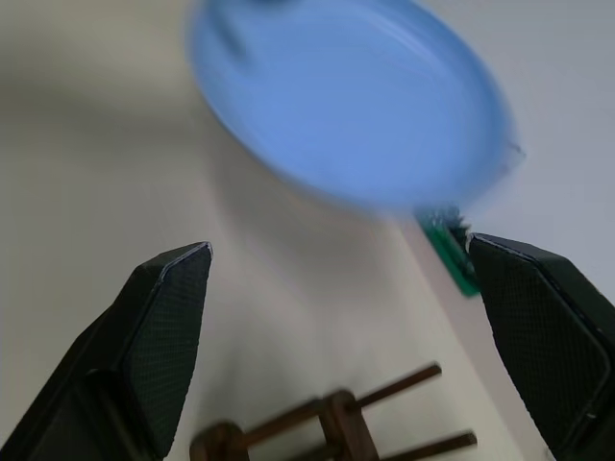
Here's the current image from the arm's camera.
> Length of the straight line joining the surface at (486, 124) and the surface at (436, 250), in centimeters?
~31.6 cm.
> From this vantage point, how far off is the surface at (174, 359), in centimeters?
~7.4 cm.
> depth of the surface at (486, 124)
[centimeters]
~24.2 cm.
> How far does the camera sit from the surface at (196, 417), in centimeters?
~21.4 cm.
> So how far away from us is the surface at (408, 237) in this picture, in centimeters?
~51.1 cm.
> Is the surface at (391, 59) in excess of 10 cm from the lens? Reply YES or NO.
YES.
